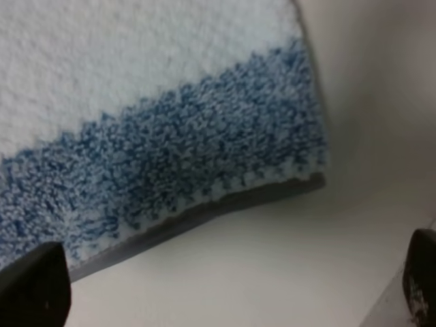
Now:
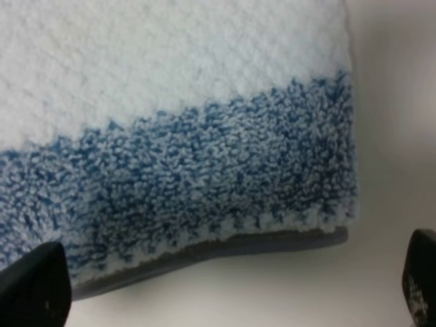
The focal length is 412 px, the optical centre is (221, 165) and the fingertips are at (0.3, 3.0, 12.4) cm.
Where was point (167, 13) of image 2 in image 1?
[135, 16]
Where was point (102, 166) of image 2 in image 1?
[102, 152]
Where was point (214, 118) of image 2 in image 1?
[189, 97]
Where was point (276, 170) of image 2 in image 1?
[252, 134]
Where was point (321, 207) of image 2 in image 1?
[294, 159]
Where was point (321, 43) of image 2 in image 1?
[270, 18]
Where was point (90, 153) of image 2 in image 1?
[90, 142]
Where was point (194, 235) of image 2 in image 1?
[190, 200]
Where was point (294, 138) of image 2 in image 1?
[263, 103]
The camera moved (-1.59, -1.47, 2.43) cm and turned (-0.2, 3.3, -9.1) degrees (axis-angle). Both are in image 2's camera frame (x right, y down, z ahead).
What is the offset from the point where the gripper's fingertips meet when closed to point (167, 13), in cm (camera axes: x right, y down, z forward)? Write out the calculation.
In image 1: (135, 16)
Lens distortion: small
With the camera's turn undone = (135, 16) rotated by (0.2, -3.3, 9.1) degrees = (135, -1)
Parallax in x = 135 − 167 = -32 px
Pixels from centre = 135 − 221 = -86 px
Depth = (focal length × move right − pixels from centre × move ahead) ÷ parallax = (412 × (-1.59) − (-86) × 2.43) ÷ (-32) = (-655.08 − (-208.98)) ÷ (-32) = -446.1 ÷ (-32) = 13.9 cm
Right of the camera = (x − centre x) × depth ÷ focal length = (167 − 221) × 13.9 ÷ 412 = -1.8 cm
Down from the camera = (y − centre y) × depth ÷ focal length = (13 − 165) × 13.9 ÷ 412 = -5.1 cm
Offset = (right, down, depth) − fingertips = (-1.8, -5.1, 13.9) − (0.3, 3.0, 12.4) = (-2.1, -8.1, 1.5) cm
Is that point where the fingertips would close? no
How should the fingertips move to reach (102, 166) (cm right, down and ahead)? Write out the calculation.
In image 1: (102, 152)
Lens distortion: small
With the camera's turn undone = (102, 152) rotated by (0.2, -3.3, 9.1) degrees = (80, 129)
Parallax in y = 129 − 166 = -37 px
Pixels from centre = 129 − 165 = -36 px
Depth = (focal length × move down − pixels from centre × move ahead) ÷ parallax = (412 × (-1.47) − (-36) × 2.43) ÷ (-37) = (-605.64 − (-87.48)) ÷ (-37) = -518.16 ÷ (-37) = 14.0 cm
Right of the camera = (x − centre x) × depth ÷ focal length = (102 − 221) × 14.0 ÷ 412 = -4.0 cm
Down from the camera = (y − centre y) × depth ÷ focal length = (166 − 165) × 14.0 ÷ 412 = 0.0 cm
Offset = (right, down, depth) − fingertips = (-4.0, 0.0, 14.0) − (0.3, 3.0, 12.4) = (-4.3, -3.0, 1.6) cm
Is that point where the fingertips would close? no
